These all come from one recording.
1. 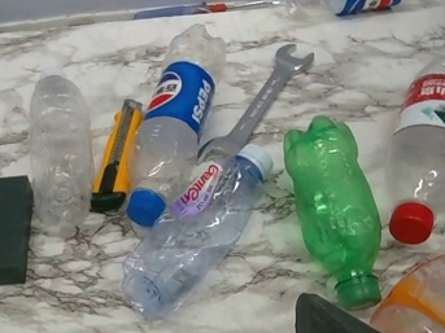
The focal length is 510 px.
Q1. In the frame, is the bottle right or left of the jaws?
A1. right

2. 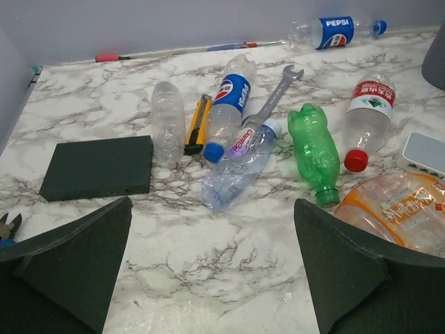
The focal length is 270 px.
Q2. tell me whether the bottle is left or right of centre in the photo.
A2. right

